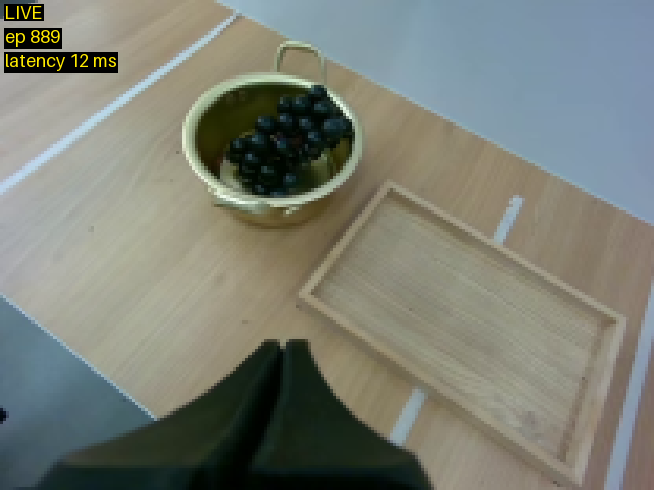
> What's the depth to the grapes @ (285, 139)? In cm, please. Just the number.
38.7
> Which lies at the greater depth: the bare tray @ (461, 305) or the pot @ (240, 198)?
bare tray
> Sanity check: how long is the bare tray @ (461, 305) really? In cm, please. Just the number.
26.0
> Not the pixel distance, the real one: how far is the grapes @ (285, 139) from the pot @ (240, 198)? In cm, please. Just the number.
11.2
